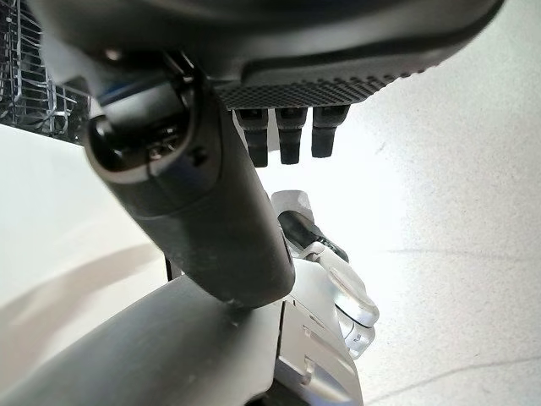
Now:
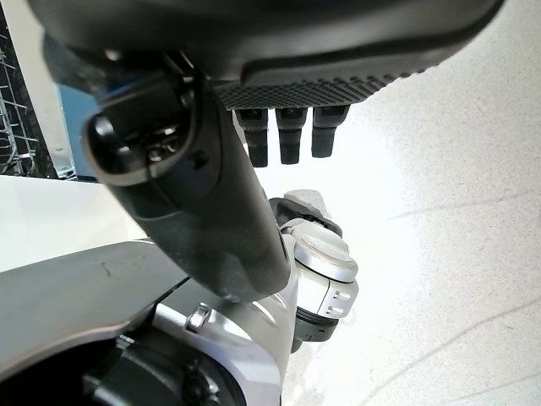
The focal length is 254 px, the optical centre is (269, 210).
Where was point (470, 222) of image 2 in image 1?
[474, 283]
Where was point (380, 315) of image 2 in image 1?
[367, 349]
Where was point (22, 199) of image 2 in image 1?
[50, 160]
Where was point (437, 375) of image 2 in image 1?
out of view
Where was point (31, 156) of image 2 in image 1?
[66, 116]
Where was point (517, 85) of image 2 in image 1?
out of view
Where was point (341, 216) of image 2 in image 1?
[353, 246]
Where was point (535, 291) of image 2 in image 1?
[518, 362]
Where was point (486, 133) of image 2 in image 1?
[511, 202]
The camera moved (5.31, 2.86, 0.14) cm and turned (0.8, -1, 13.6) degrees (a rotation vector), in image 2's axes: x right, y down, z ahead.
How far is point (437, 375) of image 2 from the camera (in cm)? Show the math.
In image 1: out of view, so can't triangulate
Estimated depth ~ 55.3 cm
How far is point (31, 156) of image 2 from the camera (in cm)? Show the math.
In image 1: (66, 116)
Lens distortion: small
Without the rotation = (66, 116) rotated by (-0.8, 1, -13.6) degrees = (58, 170)
Disparity in x = 58 - 31 = 27 px
Pixels from centre = 58 - 269 = -211 px
Depth = (focal length * move right - pixels from centre * move ahead) / disparity = (254 * 5.31 - (-211) * 0.14) / 27 = (1348.74 - (-29.54)) / 27 = 1378.28 / 27 = 51.0 cm
